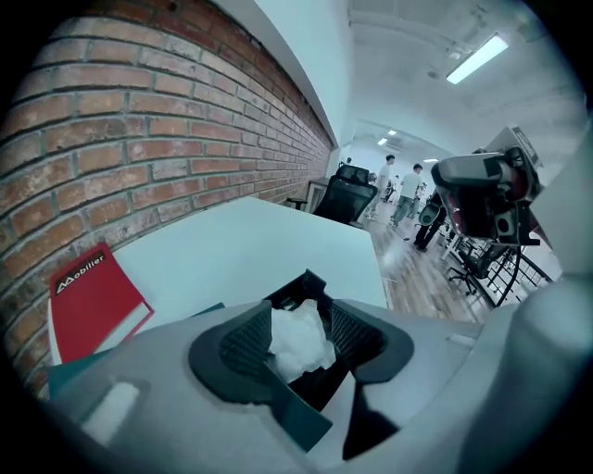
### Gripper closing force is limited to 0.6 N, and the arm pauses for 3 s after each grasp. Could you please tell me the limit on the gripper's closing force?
0.6 N

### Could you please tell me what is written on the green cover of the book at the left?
The cover is red; it reads "Mobilier".

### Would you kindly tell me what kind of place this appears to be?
It appears to be a bright indoor workspace with a brick wall and a wood-look floor.

### Which of the point at column 305, row 283 and point column 199, row 201 is at the greater distance from the camera? Format: JSON
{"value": "point column 199, row 201"}

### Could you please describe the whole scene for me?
A gripper with dark, ridged jaws is holding a crumpled white item above a pale table, with a red book lying to the left beside a brick wall. Beyond the table there is a black office chair, and several people are standing in a bright room with a wooden floor. Another piece of robotic equipment is visible on the right.

